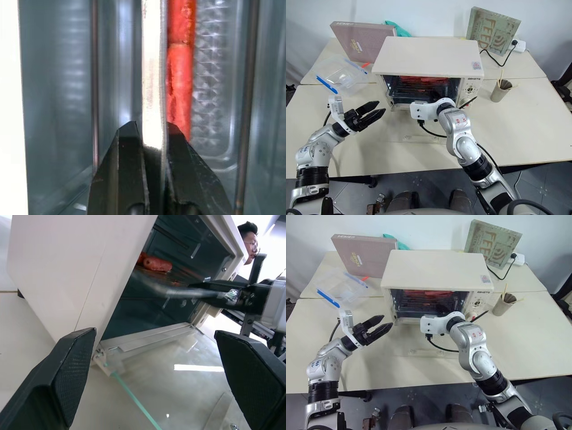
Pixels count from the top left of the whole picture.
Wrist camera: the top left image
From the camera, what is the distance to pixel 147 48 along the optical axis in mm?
68

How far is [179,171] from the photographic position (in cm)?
6.7

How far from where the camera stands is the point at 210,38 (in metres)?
0.31

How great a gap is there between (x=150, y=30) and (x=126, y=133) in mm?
34

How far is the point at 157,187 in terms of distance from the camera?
0.07 metres

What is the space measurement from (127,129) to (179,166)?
0.02m

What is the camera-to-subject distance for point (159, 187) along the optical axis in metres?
0.07

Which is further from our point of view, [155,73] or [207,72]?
[207,72]

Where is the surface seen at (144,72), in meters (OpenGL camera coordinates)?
(0.000, 0.010, -0.068)

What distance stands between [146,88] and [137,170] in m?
0.02

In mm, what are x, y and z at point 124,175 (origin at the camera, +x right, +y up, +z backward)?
(-5, -18, -64)

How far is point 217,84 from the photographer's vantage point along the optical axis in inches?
12.34

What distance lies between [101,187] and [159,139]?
21 mm

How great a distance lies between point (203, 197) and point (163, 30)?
4.6 cm

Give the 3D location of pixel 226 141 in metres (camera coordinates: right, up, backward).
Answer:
(0.109, -0.044, -0.320)

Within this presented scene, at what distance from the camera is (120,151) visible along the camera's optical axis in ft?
0.23

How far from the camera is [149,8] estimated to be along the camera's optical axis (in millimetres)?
68

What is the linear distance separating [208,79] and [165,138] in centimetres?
26.2

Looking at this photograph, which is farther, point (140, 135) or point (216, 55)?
point (216, 55)

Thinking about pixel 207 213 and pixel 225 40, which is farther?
pixel 225 40

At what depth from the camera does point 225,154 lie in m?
0.32
